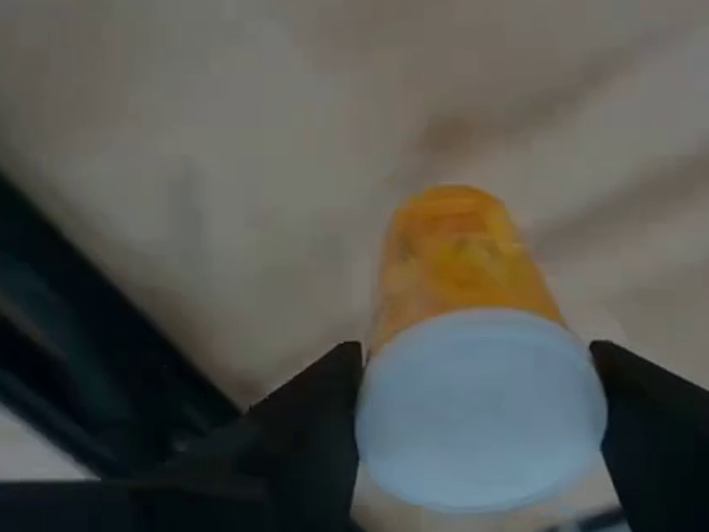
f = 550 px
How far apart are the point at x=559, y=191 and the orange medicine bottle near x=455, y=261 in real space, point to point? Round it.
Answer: 12 centimeters.
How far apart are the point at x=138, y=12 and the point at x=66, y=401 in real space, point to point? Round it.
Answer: 14 centimeters.
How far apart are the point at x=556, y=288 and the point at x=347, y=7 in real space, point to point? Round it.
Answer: 13 centimeters.
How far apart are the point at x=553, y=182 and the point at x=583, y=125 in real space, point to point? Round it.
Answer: 2 centimeters.
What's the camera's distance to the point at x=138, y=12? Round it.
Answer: 18 centimeters.
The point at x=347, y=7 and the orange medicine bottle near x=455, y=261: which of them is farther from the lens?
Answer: The point at x=347, y=7.
